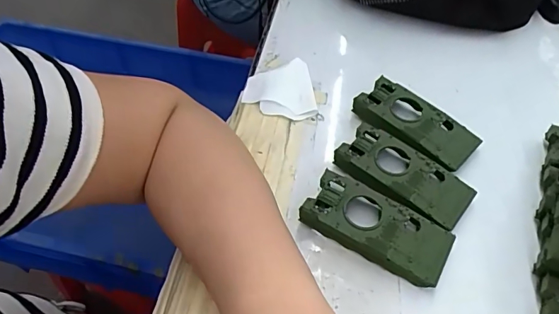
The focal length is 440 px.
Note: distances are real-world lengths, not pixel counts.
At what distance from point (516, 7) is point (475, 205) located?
0.270 metres

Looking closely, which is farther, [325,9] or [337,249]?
[325,9]

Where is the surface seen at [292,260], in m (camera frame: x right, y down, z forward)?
(0.007, 0.055, 0.236)

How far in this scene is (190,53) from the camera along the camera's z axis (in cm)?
68.1

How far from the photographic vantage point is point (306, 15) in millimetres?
533

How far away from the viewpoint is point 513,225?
332 mm

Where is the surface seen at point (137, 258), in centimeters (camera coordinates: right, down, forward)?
(-15.5, 11.1, 48.3)

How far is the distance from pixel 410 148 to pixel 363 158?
0.138 ft

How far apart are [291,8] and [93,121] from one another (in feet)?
1.088

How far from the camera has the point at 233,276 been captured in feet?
0.741

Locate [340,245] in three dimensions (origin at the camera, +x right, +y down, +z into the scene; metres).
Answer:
(0.045, 0.066, 0.326)

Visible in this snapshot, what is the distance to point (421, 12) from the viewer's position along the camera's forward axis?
516mm

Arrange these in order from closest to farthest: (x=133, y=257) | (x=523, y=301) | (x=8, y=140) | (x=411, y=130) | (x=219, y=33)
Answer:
1. (x=8, y=140)
2. (x=523, y=301)
3. (x=411, y=130)
4. (x=133, y=257)
5. (x=219, y=33)

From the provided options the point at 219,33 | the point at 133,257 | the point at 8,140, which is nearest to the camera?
the point at 8,140

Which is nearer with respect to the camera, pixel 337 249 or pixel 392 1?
pixel 337 249

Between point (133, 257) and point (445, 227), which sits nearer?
point (445, 227)

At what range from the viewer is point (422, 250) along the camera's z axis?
30.7 centimetres

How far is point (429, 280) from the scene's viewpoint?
298 mm

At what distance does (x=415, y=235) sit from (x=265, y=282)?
0.139 metres

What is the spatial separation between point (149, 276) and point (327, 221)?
10.18 inches

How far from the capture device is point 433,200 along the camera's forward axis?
33.3 centimetres

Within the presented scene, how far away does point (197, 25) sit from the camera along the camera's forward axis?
3.455 feet

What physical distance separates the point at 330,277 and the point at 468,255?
0.100 meters
